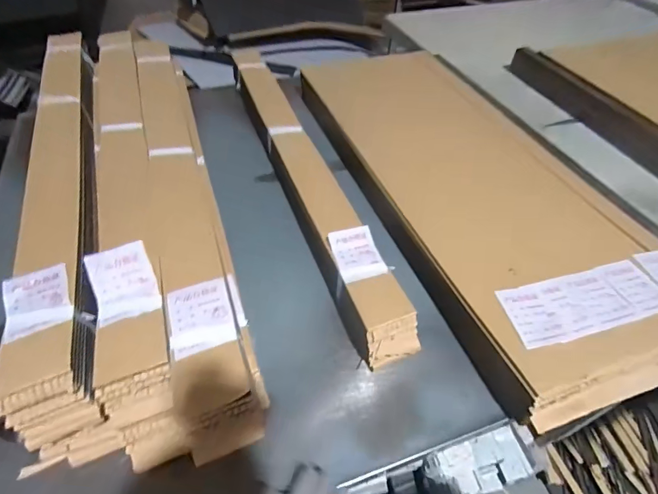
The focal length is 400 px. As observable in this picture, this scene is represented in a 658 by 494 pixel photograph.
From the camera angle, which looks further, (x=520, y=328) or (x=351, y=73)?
(x=351, y=73)

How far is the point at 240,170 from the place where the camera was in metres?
0.90

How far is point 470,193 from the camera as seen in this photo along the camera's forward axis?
889 mm

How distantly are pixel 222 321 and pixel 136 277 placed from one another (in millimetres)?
135

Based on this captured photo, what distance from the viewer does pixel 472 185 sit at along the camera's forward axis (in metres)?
0.89

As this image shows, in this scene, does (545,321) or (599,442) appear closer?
(545,321)

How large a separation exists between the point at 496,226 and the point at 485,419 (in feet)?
1.44

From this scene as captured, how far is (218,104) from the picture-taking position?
1069 millimetres

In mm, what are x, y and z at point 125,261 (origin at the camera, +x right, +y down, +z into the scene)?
(-264, 19, 515)

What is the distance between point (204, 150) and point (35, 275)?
0.45 metres

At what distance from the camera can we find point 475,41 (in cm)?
154.5

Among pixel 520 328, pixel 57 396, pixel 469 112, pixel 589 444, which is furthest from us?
pixel 589 444

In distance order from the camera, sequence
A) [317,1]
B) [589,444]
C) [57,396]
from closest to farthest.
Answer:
[57,396] → [589,444] → [317,1]

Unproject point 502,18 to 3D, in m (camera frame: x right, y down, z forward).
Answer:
(0.662, -0.870, 1.515)

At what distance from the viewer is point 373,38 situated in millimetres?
2524

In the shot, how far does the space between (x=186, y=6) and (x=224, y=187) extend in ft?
5.52

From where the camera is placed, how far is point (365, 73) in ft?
3.01

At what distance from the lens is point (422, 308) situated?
688 mm

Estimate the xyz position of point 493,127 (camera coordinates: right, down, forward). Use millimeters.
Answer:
(376, -274, 909)

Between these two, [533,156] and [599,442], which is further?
[599,442]

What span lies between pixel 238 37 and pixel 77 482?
1.95 metres

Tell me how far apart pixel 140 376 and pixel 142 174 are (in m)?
0.38

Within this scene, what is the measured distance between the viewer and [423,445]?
1.857 feet
